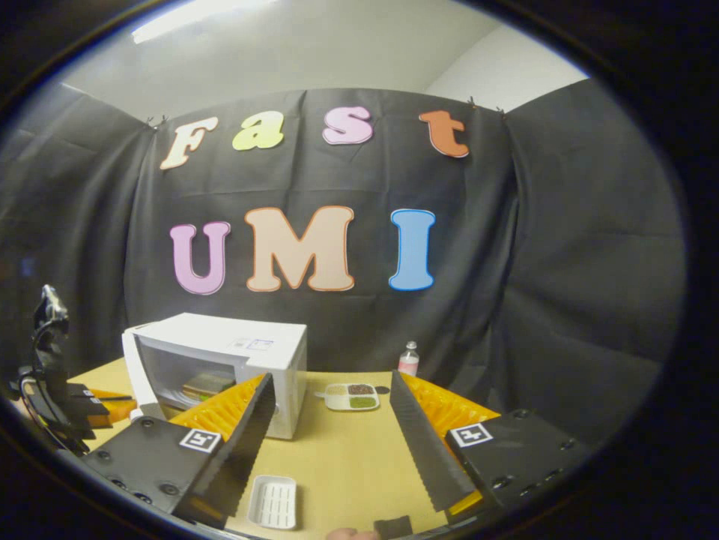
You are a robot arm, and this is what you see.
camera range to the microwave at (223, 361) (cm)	38.6
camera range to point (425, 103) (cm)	76.9
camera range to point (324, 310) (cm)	77.8
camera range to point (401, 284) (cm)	79.0
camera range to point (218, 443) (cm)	5.3
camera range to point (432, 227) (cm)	78.5
